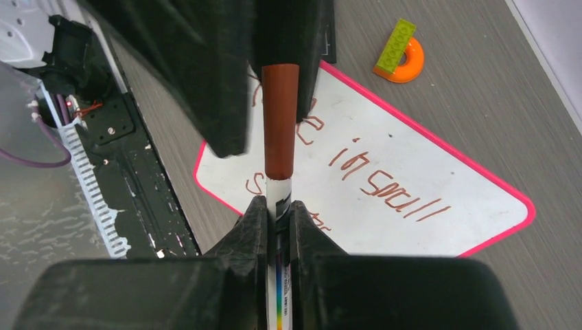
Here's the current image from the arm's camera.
farther from viewpoint the point at x=470, y=203 vs the green brick seen at x=397, y=38 ... green brick seen at x=397, y=38
camera proximity the marker seen at x=281, y=124 vs the point at x=262, y=157 ... marker seen at x=281, y=124
viewer distance to the point at x=168, y=266 (cm) ... 3.4
